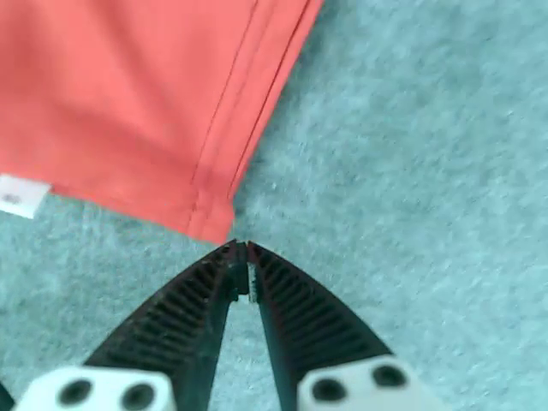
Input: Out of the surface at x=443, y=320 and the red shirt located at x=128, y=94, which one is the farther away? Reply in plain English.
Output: Depth comparison of the surface at x=443, y=320 and the red shirt located at x=128, y=94: the farther is the surface at x=443, y=320.
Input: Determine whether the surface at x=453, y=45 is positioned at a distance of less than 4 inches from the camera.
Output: nope
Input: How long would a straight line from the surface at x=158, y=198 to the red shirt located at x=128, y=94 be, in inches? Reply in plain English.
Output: As the crow flies, the surface at x=158, y=198 to the red shirt located at x=128, y=94 is 1.8 inches.
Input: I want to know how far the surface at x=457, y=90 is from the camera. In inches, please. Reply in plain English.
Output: Relative to the camera, the surface at x=457, y=90 sits at a depth of 8.0 inches.
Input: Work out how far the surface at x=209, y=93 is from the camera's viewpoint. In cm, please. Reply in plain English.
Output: Relative to the camera, the surface at x=209, y=93 sits at a depth of 16.9 centimetres.
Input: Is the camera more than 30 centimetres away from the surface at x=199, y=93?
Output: nope
